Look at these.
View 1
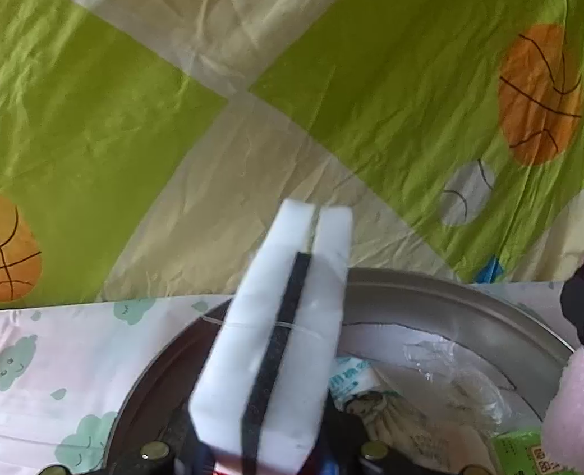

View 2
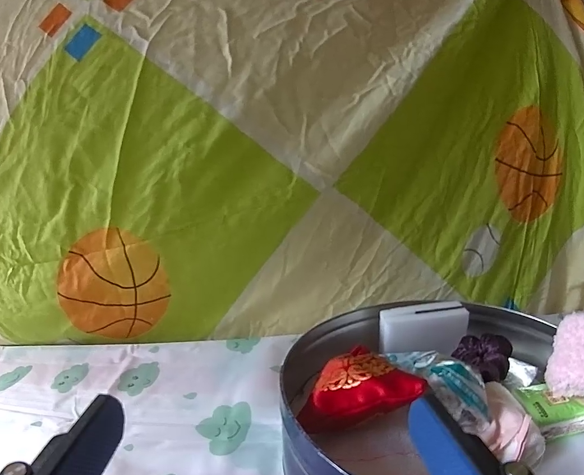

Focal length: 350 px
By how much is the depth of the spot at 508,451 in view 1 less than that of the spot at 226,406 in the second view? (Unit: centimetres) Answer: 13.9 centimeters
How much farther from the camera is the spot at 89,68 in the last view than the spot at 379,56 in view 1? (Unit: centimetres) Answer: 6.2 centimeters
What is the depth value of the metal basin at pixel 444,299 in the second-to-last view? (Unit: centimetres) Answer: 22.0 centimeters
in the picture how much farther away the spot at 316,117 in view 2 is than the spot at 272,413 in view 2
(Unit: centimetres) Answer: 8.6 centimeters
